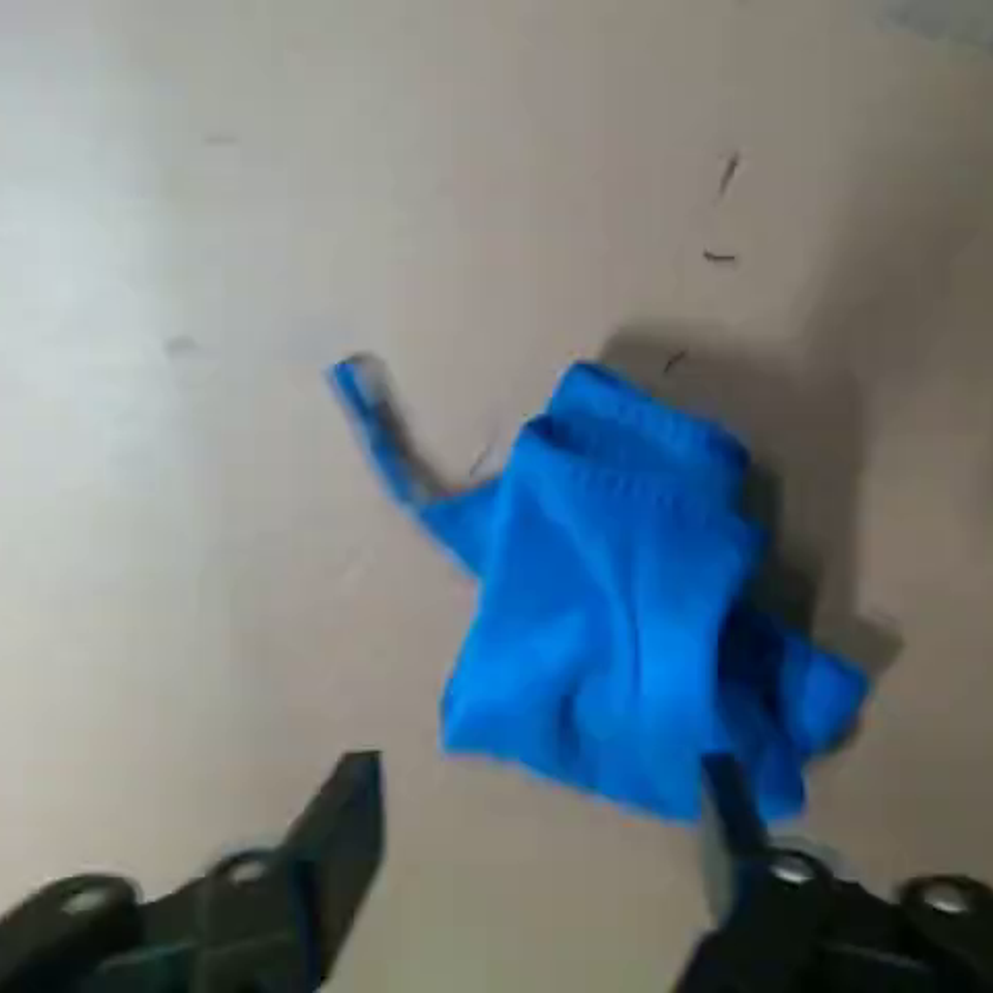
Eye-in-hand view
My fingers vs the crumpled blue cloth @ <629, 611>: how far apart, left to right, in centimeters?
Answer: Right 1.9 centimeters
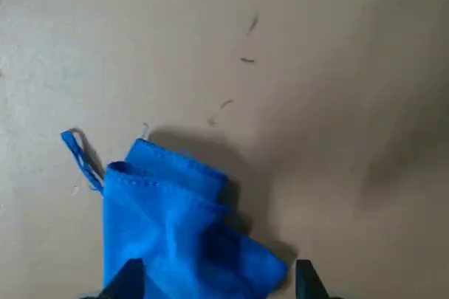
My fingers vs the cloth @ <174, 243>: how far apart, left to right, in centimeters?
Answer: Left 2.8 centimeters
